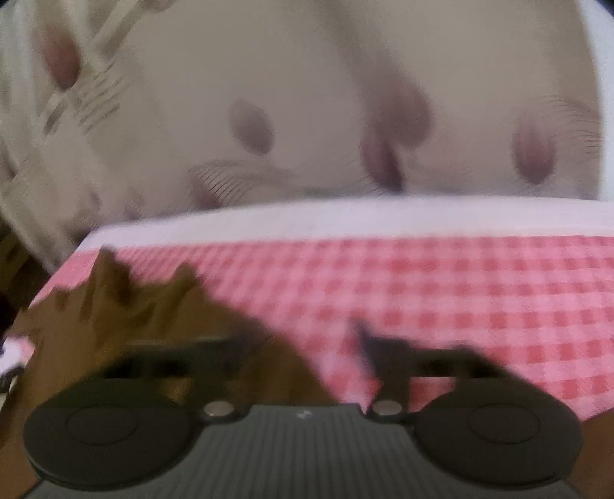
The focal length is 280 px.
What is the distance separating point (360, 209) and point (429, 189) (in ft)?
0.261

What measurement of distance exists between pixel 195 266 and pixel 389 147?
260 mm

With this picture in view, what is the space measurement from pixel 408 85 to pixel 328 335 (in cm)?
21.1

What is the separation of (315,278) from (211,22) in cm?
29.4

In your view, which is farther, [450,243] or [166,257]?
[166,257]

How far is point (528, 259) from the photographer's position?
182mm

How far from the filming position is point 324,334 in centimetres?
20.6

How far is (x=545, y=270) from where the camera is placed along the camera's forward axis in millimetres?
168

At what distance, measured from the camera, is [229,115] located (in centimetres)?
30.5

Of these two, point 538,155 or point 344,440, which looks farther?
point 538,155

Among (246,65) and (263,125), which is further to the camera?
(263,125)

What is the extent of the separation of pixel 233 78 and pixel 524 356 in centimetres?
36.7

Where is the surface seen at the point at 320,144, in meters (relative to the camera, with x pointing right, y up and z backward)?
(0.018, 0.122, -0.297)

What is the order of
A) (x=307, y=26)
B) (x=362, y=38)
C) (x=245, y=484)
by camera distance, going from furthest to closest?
(x=307, y=26)
(x=362, y=38)
(x=245, y=484)

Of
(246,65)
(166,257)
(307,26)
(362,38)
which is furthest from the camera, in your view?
(166,257)

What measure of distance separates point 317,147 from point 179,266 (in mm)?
218

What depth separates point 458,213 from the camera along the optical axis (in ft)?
0.817

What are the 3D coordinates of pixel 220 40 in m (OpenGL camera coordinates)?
(-0.090, 0.232, -0.234)

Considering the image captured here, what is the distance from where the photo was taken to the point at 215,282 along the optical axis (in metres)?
0.294

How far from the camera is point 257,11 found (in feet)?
0.665

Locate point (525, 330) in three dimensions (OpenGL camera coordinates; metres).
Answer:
(0.152, -0.052, -0.146)

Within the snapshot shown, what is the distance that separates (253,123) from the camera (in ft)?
0.994

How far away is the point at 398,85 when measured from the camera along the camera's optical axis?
19.8 cm
